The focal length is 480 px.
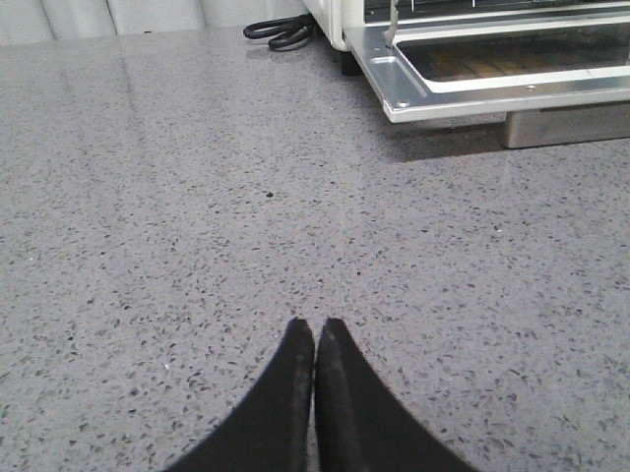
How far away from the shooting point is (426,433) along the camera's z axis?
67 mm

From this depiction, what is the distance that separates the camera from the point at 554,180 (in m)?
0.259

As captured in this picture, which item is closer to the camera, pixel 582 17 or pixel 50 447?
pixel 50 447

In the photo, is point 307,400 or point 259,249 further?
point 259,249

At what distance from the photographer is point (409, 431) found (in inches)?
2.64

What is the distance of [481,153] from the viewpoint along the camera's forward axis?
0.287 metres

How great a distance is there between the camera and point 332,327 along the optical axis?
104 millimetres

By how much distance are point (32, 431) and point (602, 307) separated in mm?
202

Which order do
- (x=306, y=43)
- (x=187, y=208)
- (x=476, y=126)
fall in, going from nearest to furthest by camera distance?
(x=187, y=208), (x=476, y=126), (x=306, y=43)

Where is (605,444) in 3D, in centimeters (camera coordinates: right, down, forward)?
(8.3, 6.6, 13.9)

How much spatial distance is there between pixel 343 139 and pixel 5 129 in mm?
258

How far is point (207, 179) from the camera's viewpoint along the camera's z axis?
0.283m

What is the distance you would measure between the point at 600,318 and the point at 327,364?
0.438 feet

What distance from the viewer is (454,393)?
156 mm

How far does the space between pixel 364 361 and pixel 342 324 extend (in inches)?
0.71

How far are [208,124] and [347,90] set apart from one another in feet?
0.383

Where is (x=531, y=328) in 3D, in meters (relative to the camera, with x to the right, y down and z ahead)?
(0.078, 0.041, 0.175)

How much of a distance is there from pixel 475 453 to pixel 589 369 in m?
0.052

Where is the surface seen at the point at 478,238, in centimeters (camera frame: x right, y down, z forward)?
(7.4, 1.1, 22.1)

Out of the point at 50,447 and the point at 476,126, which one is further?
the point at 476,126

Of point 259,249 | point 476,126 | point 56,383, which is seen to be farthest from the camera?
point 476,126

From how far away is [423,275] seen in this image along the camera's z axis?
0.663ft

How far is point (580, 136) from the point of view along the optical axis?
290mm
